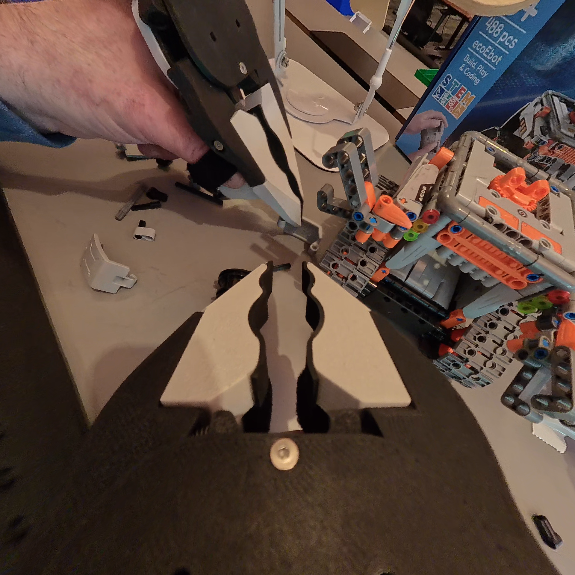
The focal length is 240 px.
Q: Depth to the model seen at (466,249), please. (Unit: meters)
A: 0.139 meters.
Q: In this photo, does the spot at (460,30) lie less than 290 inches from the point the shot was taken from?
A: Yes.
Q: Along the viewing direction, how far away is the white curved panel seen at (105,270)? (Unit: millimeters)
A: That's 162 millimeters.
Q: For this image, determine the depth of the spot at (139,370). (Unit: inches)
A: 2.8 inches, roughly.
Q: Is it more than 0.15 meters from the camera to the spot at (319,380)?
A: No.
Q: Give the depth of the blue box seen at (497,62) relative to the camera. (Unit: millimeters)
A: It's about 243 millimeters away.
